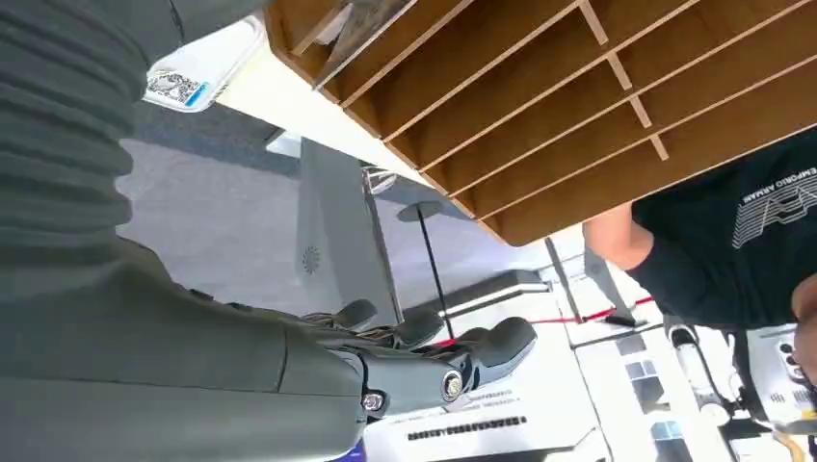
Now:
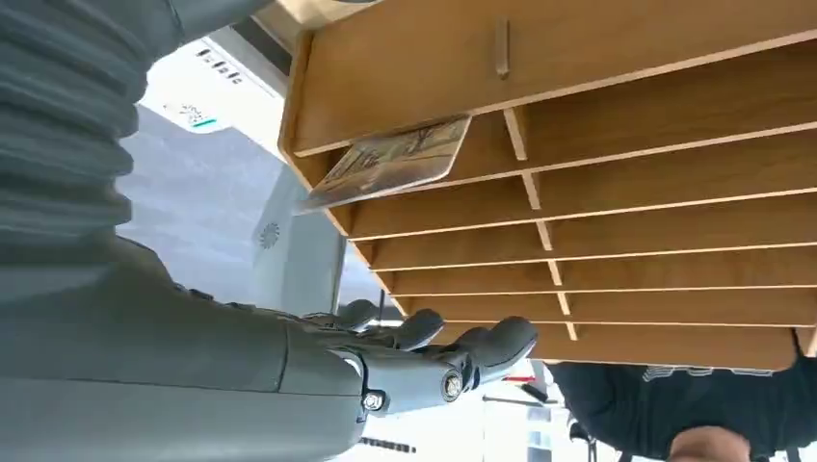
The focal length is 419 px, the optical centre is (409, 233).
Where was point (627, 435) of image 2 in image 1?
[740, 311]
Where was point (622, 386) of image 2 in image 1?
[714, 263]
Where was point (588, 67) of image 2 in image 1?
out of view
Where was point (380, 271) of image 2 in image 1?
[428, 167]
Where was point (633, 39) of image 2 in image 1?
out of view
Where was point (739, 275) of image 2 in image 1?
out of view
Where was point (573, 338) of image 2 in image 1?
[663, 156]
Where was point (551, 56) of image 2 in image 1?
out of view
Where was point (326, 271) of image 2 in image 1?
[375, 274]
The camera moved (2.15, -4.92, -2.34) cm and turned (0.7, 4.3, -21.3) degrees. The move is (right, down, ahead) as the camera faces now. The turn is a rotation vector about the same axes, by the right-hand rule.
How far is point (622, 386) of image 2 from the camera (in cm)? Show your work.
Match in image 1: (714, 263)
Lens distortion: small
Without the rotation = (714, 263) rotated by (-0.7, -4.3, 21.3) degrees = (639, 365)
Shift in y = 365 - 386 = -21 px
Pixels from centre = 365 - 233 = 132 px
Depth = (focal length * move down - pixels from centre * move ahead) / shift = (419 * (-4.92) - 132 * (-2.34)) / (-21) = (-2061.48 - (-308.88)) / (-21) = -1752.6 / (-21) = 83.5 cm
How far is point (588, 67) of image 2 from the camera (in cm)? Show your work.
Match in image 1: out of view, so can't triangulate
Estimated depth ≈ 12.5 cm
